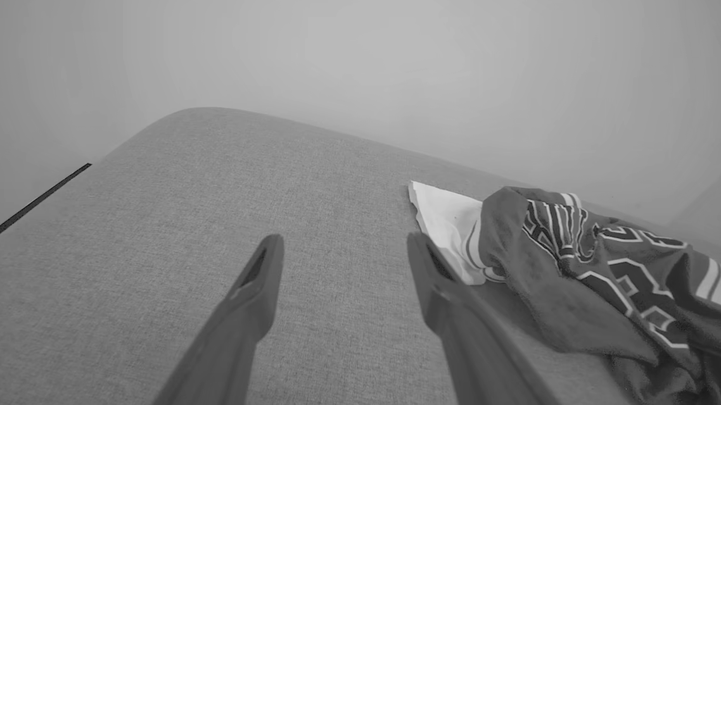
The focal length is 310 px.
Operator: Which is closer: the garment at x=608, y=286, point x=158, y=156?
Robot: garment at x=608, y=286
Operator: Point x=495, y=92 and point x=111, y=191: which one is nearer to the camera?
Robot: point x=111, y=191
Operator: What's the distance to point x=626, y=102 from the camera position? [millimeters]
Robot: 553
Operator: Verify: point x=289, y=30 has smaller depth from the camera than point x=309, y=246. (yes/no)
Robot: No.
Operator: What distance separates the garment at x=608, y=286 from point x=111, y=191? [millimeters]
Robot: 428
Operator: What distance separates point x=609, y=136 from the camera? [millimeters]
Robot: 595
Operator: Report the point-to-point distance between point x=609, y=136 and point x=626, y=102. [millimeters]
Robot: 68
